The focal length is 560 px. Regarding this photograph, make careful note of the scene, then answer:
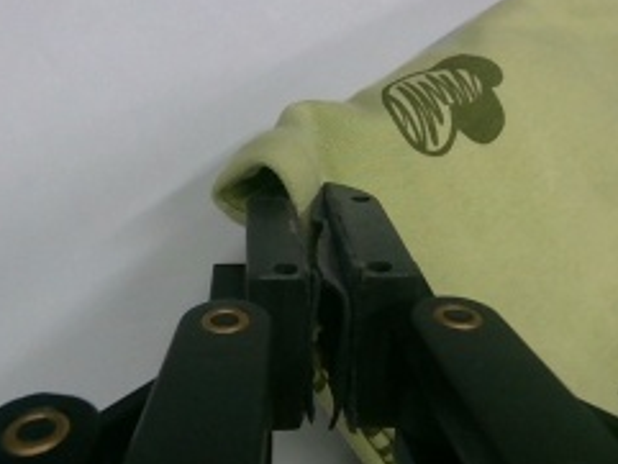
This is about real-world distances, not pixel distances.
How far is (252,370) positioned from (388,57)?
0.122 metres

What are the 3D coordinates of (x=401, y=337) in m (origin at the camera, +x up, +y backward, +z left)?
(-0.016, -0.084, -0.014)

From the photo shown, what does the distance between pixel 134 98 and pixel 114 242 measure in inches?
1.61

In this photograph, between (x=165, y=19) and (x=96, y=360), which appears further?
(x=165, y=19)

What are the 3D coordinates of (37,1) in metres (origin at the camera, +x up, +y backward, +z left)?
(0.064, -0.152, 0.076)

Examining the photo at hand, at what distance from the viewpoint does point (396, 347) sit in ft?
0.281

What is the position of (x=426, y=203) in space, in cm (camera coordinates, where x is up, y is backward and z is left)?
(0.6, -13.2, -2.7)

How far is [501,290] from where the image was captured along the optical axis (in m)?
0.130

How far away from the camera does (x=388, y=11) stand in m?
0.172

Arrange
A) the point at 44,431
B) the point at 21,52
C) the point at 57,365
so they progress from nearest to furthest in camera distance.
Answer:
the point at 44,431 < the point at 57,365 < the point at 21,52

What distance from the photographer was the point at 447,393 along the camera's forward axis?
68 mm

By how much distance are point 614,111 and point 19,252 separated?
163 millimetres

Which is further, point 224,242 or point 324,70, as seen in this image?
point 324,70

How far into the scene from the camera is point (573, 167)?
0.492 ft

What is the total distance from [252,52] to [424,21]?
54 millimetres

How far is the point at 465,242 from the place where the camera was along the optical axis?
13.2cm

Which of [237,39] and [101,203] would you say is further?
[237,39]

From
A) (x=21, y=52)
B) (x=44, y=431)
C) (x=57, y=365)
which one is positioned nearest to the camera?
(x=44, y=431)

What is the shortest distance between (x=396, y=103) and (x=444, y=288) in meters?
0.046

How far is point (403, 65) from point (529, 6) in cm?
4.4

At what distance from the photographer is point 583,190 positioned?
14.8 centimetres

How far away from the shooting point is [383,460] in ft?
0.333

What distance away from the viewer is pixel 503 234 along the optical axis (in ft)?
0.446
